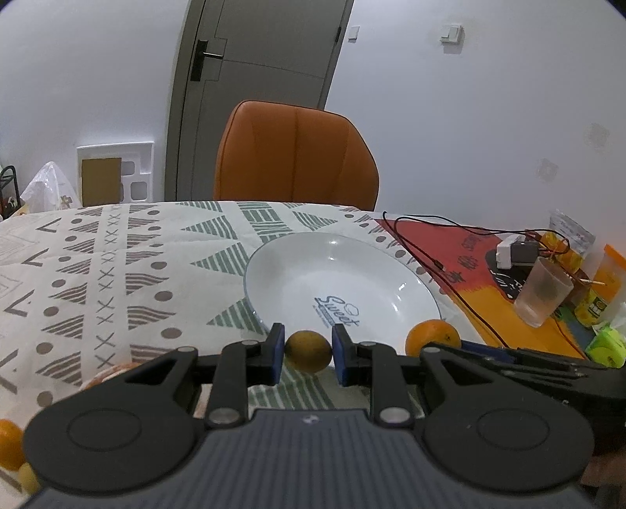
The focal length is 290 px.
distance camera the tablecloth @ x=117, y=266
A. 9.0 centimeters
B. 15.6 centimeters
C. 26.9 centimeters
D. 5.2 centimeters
C
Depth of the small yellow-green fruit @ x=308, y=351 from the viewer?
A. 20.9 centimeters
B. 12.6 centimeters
B
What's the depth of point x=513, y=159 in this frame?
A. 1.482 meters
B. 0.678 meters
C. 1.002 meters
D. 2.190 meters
B
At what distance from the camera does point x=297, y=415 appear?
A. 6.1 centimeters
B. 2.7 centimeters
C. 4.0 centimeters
A
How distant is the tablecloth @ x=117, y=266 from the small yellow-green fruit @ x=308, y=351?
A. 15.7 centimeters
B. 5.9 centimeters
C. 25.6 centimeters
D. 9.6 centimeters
C
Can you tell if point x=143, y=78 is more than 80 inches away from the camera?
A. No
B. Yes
A
